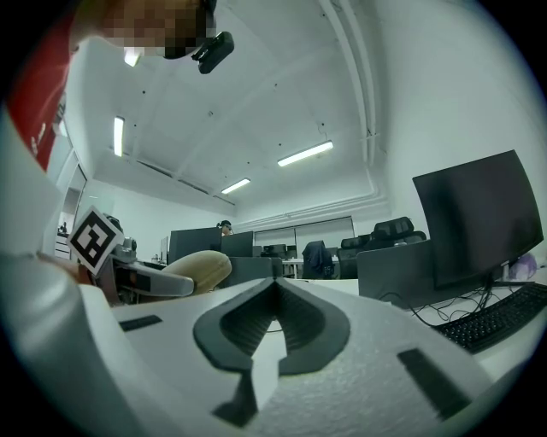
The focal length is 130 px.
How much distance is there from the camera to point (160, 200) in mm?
3129

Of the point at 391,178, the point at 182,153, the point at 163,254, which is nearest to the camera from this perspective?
the point at 163,254

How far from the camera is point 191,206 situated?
3.96 meters

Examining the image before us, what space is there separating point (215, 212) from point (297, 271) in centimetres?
361.4

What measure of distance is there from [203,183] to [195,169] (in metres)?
0.88

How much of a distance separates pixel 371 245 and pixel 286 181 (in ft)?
10.92

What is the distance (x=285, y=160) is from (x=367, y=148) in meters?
1.75

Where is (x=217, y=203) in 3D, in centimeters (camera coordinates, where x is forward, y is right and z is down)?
(488.3, -226.4, -49.6)

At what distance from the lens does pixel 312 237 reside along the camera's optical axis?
3.56 m

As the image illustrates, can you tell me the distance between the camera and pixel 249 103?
1.70 metres

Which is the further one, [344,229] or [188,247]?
[344,229]

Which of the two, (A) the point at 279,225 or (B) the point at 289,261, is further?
(A) the point at 279,225

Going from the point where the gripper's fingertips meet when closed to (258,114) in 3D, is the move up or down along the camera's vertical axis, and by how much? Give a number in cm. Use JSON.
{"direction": "up", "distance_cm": 191.9}

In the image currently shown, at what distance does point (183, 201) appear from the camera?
375.8cm

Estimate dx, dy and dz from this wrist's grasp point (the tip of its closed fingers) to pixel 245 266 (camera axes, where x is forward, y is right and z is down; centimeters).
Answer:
(63.7, -16.7, 25.6)

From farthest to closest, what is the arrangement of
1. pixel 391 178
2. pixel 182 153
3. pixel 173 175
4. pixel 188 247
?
pixel 173 175 → pixel 182 153 → pixel 391 178 → pixel 188 247

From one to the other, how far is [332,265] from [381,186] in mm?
2320

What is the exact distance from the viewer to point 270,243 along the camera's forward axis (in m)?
4.41

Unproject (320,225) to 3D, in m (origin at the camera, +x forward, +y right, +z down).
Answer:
(3.487, 1.281, 0.275)

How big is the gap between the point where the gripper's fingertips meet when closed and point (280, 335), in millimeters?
410

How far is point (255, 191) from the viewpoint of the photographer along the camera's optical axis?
4.79m

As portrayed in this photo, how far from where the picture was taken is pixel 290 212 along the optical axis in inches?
135.52

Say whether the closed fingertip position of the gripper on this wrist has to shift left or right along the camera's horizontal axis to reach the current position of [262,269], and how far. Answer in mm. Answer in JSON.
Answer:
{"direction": "left", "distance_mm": 55}

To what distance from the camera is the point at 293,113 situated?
6.497ft

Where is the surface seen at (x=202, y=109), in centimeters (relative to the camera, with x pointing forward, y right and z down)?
(176.3, -129.3, -193.2)

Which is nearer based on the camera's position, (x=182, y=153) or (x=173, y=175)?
(x=182, y=153)

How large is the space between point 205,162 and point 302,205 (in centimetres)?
298.3
